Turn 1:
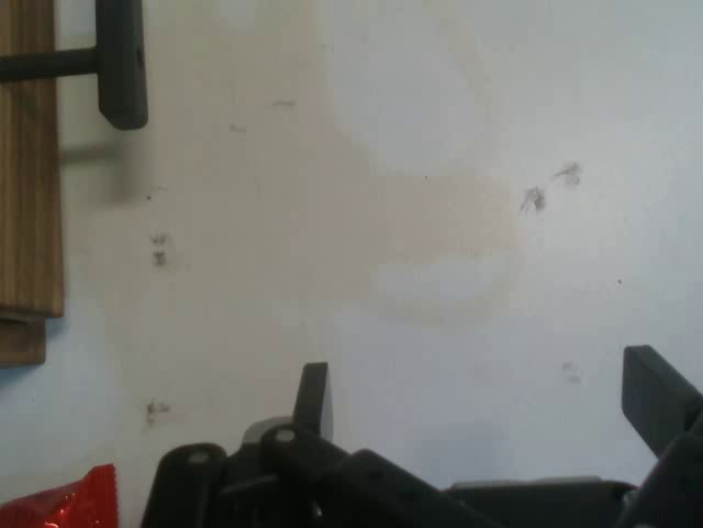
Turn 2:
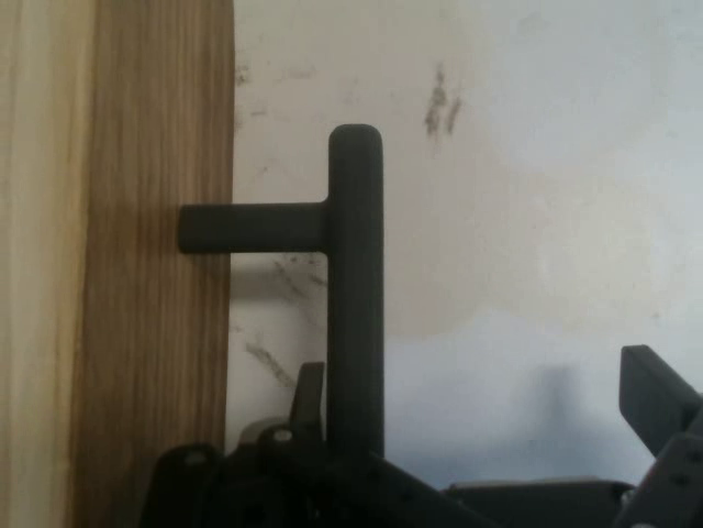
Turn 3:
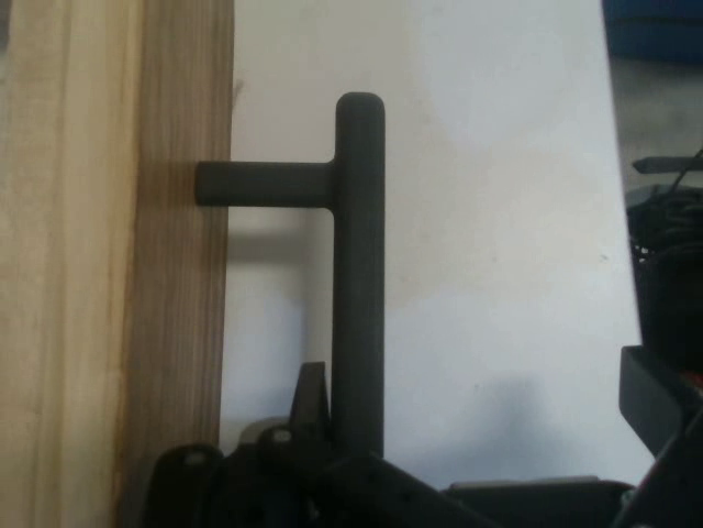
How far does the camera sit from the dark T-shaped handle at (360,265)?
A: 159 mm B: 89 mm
A
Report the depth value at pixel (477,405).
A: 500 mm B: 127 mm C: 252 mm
C
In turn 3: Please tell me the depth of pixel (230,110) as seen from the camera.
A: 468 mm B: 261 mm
B
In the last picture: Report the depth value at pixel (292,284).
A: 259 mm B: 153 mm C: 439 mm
A
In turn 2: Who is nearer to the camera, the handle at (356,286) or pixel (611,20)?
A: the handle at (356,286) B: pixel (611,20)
A
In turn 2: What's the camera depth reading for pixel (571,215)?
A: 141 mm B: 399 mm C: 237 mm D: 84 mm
C
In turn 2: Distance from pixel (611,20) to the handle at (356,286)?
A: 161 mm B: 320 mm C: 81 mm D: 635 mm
A
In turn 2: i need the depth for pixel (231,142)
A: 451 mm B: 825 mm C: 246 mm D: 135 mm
C
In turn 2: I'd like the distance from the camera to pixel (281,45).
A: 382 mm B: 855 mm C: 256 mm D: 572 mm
C
